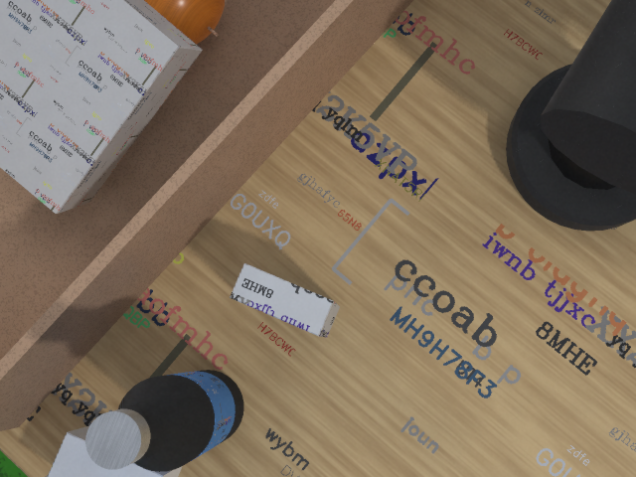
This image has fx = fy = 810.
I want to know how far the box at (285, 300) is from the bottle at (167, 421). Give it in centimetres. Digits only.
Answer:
13.3
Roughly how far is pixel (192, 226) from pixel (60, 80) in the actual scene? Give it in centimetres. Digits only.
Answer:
14.8
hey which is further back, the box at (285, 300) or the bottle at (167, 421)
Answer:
box
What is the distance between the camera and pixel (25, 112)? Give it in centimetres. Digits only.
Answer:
59.1
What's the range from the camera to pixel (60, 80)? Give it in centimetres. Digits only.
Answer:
58.3
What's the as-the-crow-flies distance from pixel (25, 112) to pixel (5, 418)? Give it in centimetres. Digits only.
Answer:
23.3
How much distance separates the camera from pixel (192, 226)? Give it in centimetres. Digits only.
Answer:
64.3
